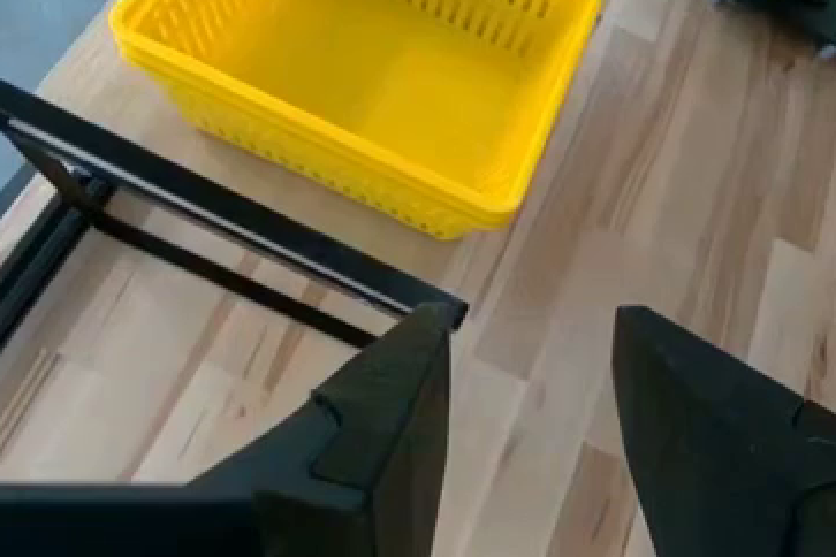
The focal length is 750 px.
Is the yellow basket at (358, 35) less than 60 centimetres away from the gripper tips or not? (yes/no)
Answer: Yes
